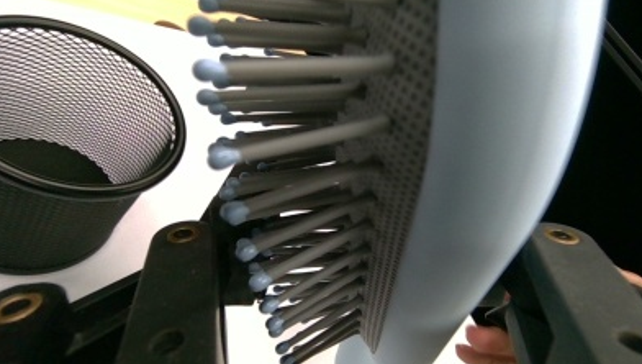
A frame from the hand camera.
> Is the spot at (122, 163) less than 10 centimeters out from the lens? (Y/N)
N.
> what is distance of the spot at (239, 330) to the camera
A rough figure will do.
~25 centimeters.
> Compute the depth of the spot at (406, 353) in camera coordinates. A rough figure will do.
~8 centimeters.
> Estimate the true distance between the spot at (293, 227) and the spot at (406, 353). A rough figure will do.
~4 centimeters.
> Estimate the distance between the camera and the spot at (377, 307). A rough figure will do.
~8 centimeters.
> What's the straight distance from the spot at (377, 307) over to the spot at (239, 330)? A rough figure will do.
~20 centimeters.
